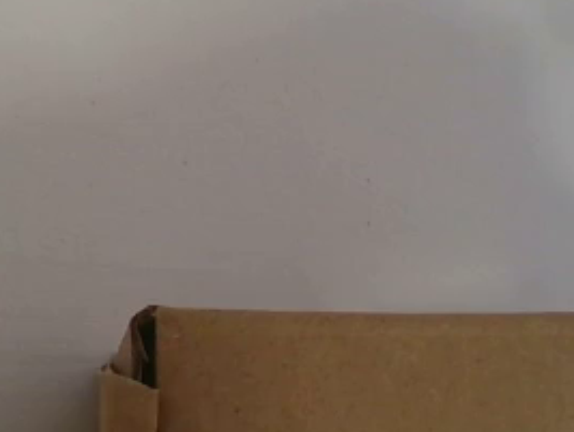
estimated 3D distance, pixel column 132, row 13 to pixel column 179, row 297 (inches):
1.9
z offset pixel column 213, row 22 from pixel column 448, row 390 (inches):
1.9
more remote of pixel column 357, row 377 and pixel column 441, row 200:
pixel column 441, row 200
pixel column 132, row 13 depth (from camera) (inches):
5.5
